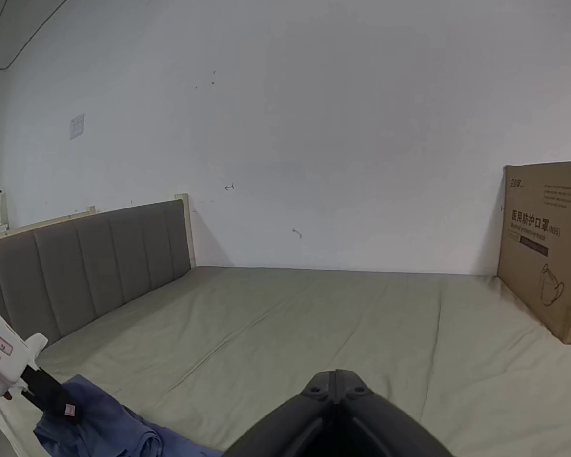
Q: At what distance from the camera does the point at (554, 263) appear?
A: 538 millimeters.
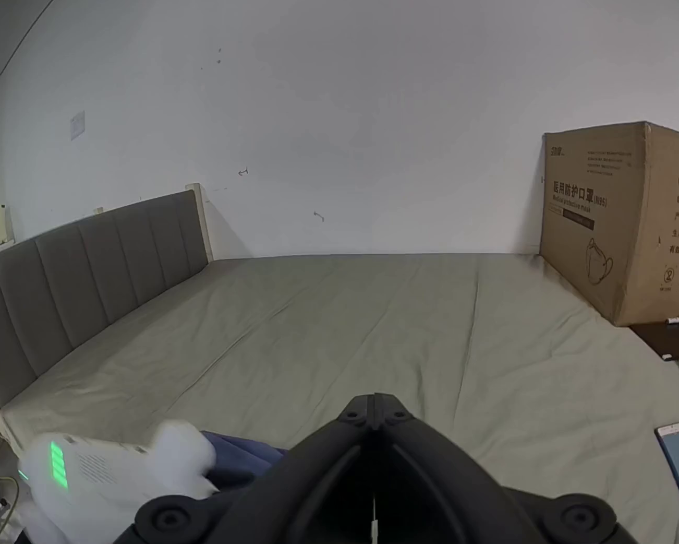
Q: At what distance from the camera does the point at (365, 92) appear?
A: 1005 millimeters.
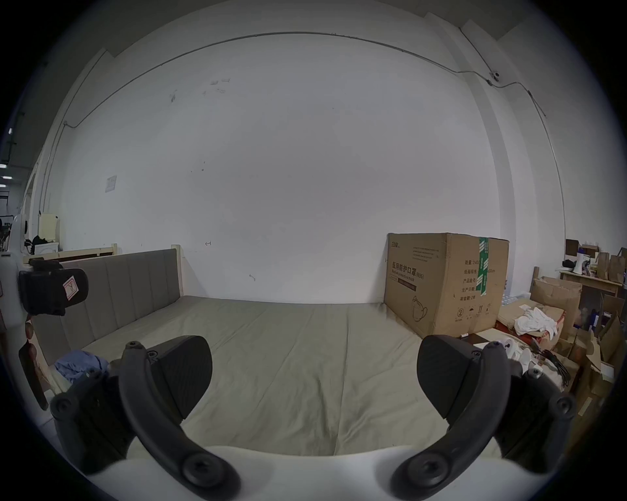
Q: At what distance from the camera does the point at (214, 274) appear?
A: 1193 millimeters.
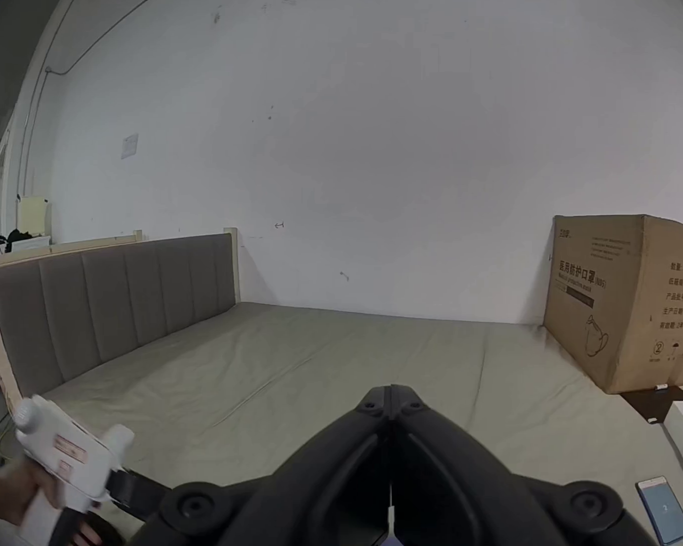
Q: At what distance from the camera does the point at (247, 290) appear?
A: 1470 millimeters.
